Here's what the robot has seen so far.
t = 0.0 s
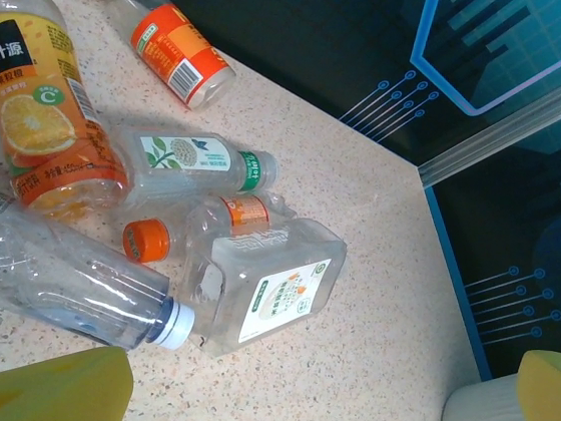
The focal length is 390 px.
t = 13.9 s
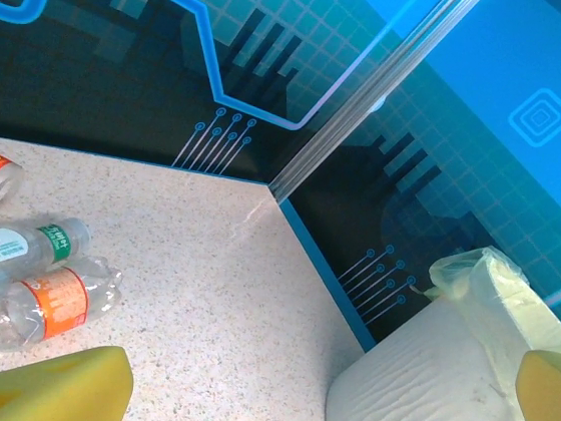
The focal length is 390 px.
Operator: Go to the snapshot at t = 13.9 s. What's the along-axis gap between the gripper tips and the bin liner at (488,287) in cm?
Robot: 28.9cm
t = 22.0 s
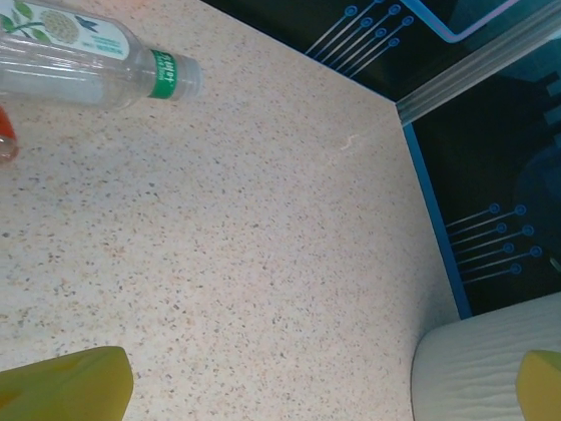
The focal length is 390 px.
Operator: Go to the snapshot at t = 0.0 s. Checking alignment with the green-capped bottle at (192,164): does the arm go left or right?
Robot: Left
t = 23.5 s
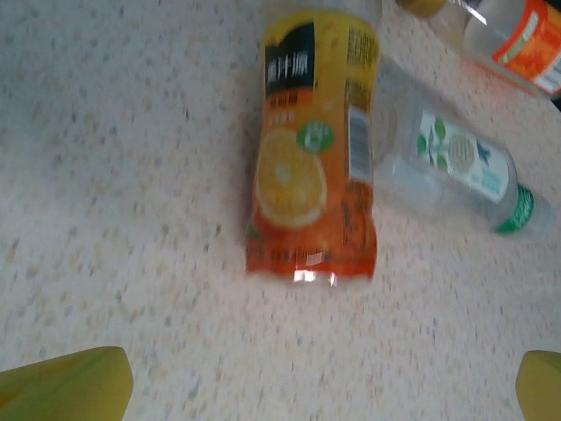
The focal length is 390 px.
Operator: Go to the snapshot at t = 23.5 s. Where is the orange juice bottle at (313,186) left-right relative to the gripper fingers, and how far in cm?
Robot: 0.5cm left
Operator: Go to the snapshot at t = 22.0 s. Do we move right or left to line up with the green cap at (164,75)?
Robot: Left
